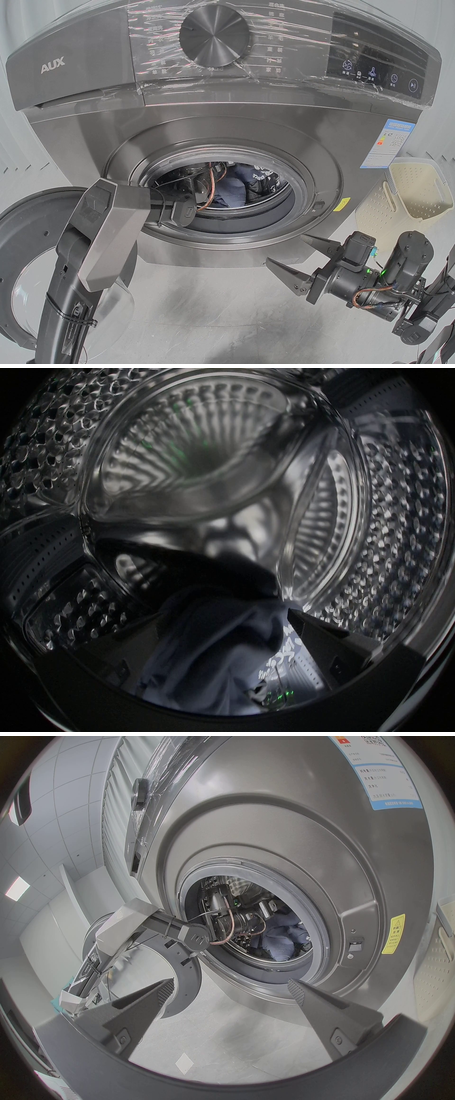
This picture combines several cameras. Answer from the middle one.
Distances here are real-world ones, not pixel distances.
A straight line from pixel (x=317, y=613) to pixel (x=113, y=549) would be 0.413 meters long.
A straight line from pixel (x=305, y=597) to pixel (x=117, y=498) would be 0.374 meters long.
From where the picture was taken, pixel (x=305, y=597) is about 0.234 meters away.
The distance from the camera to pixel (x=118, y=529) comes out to 0.134 meters.
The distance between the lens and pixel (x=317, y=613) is 0.218 meters.
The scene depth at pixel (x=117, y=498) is 0.116 meters.
